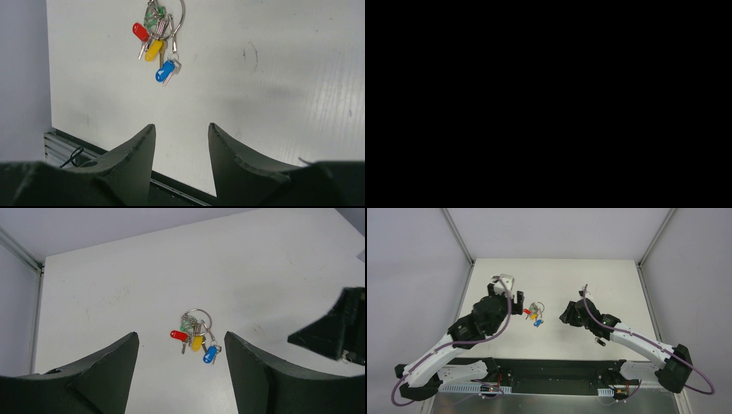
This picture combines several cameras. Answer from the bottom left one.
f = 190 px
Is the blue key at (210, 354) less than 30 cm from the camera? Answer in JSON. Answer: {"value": false}
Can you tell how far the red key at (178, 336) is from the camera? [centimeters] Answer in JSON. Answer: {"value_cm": 50.7}
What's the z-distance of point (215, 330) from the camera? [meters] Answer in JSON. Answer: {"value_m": 0.512}
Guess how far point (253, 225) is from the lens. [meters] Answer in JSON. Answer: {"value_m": 0.687}
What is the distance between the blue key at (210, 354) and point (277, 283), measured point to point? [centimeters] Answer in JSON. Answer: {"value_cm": 30.9}
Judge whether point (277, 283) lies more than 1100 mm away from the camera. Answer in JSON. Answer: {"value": false}
